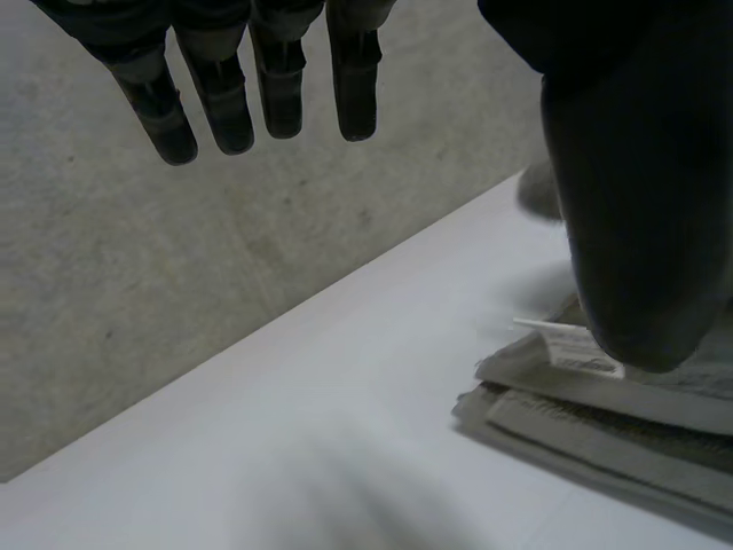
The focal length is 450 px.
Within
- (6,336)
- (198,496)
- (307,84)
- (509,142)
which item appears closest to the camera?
(198,496)

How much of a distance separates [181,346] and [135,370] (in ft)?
0.219

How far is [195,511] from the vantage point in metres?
0.376

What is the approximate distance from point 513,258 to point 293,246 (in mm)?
335

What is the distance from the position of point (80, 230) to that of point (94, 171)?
0.079 meters

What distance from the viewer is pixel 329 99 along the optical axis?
0.707m

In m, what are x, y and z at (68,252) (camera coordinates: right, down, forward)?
(-0.382, -0.034, 0.569)

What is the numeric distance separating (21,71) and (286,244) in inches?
15.15

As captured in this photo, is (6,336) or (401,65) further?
(401,65)

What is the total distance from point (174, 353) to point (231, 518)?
34.7 centimetres

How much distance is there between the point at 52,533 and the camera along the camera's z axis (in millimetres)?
427

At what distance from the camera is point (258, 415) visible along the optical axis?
46.5 centimetres

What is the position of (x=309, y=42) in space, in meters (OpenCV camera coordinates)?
(-0.088, -0.360, 0.682)

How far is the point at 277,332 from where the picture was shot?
0.622 m

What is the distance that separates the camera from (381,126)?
2.487 feet

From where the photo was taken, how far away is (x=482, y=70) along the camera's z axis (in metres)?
0.844

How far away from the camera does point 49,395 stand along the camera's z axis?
578 millimetres

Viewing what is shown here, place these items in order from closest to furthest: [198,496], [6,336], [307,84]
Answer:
[198,496], [6,336], [307,84]

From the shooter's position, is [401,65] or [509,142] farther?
[509,142]

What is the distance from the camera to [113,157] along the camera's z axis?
0.580 m

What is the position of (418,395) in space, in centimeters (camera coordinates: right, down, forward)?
(4.5, 10.4, 40.1)

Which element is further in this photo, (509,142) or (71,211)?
(509,142)

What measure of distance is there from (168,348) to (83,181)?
0.813 feet
